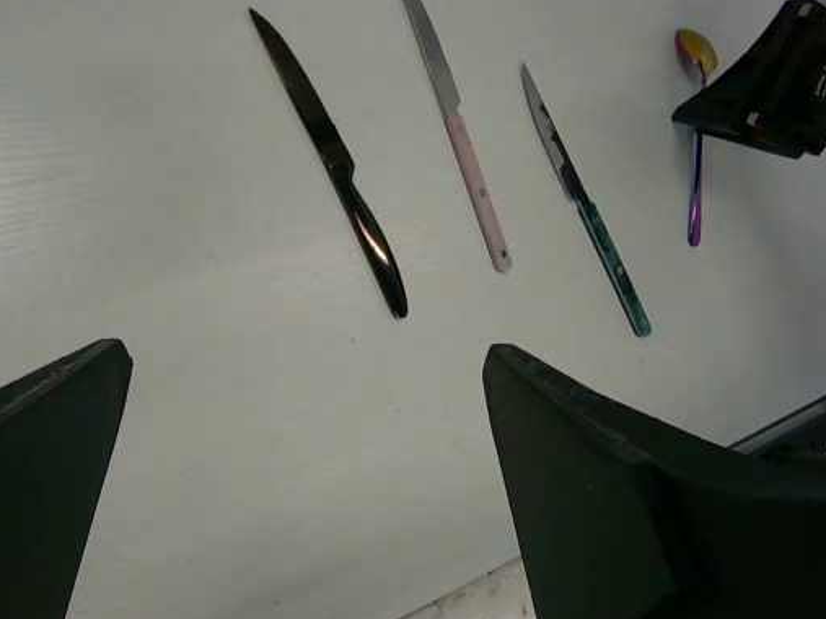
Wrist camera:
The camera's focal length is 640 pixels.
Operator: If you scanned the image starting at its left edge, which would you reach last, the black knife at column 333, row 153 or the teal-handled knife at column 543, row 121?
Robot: the teal-handled knife
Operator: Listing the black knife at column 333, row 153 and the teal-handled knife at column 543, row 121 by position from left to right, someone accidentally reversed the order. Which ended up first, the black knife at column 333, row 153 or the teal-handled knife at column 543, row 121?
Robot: the teal-handled knife
